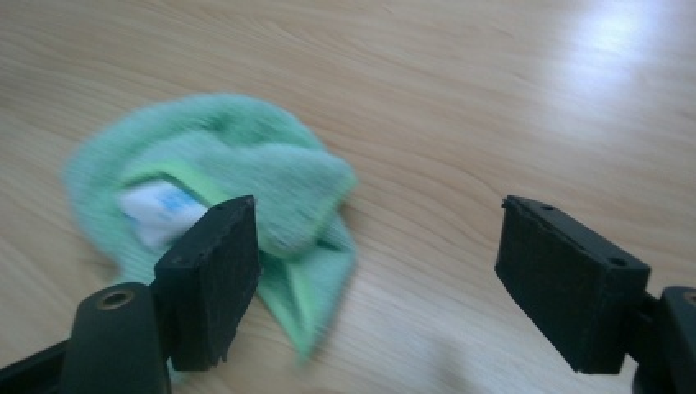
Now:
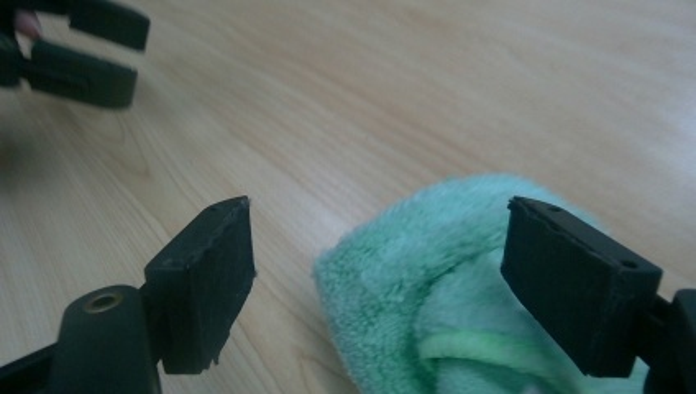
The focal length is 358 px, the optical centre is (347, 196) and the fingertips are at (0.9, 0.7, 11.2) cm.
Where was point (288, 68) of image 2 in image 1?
[89, 65]
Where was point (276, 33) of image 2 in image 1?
[79, 40]
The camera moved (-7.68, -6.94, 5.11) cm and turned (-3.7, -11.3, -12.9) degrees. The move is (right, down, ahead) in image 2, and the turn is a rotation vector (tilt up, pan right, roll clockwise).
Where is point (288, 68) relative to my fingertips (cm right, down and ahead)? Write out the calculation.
Same point in image 1: (89, 65)
Lens distortion: small
With the camera's turn undone = (89, 65) rotated by (3.7, 11.3, 12.9) degrees = (212, 10)
Shift in x = 212 − 288 = -76 px
Pixels from centre = 212 − 347 = -135 px
Depth = (focal length × move right − pixels from centre × move ahead) ÷ shift = (358 × (-7.68) − (-135) × 5.11) ÷ (-76) = (-2749.44 − (-689.85)) ÷ (-76) = -2059.59 ÷ (-76) = 27.1 cm
Right of the camera = (x − centre x) × depth ÷ focal length = (288 − 347) × 27.1 ÷ 358 = -4.5 cm
Down from the camera = (y − centre y) × depth ÷ focal length = (68 − 196) × 27.1 ÷ 358 = -9.7 cm
From the fingertips = (right, down, depth) − fingertips = (-4.5, -9.7, 27.1) − (0.9, 0.7, 11.2) = (-5.4, -10.4, 15.9) cm
If I closed now, would that point be between the fingertips? no
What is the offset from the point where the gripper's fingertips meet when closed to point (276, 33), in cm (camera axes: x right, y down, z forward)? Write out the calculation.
Same point in image 1: (79, 40)
Lens distortion: small
With the camera's turn undone = (79, 40) rotated by (3.7, 11.3, 12.9) degrees = (208, -15)
Shift in x = 208 − 276 = -68 px
Pixels from centre = 208 − 347 = -139 px
Depth = (focal length × move right − pixels from centre × move ahead) ÷ shift = (358 × (-7.68) − (-139) × 5.11) ÷ (-68) = (-2749.44 − (-710.29)) ÷ (-68) = -2039.15 ÷ (-68) = 30.0 cm
Right of the camera = (x − centre x) × depth ÷ focal length = (276 − 347) × 30.0 ÷ 358 = -5.9 cm
Down from the camera = (y − centre y) × depth ÷ focal length = (33 − 196) × 30.0 ÷ 358 = -13.7 cm
From the fingertips = (right, down, depth) − fingertips = (-5.9, -13.7, 30.0) − (0.9, 0.7, 11.2) = (-6.8, -14.4, 18.8) cm
If I closed now, would that point be between the fingertips? no
